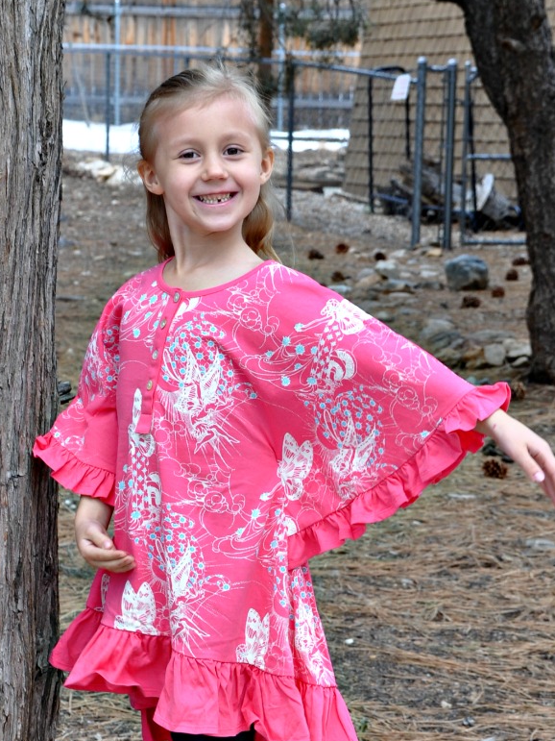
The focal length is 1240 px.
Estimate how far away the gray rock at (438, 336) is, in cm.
848.4
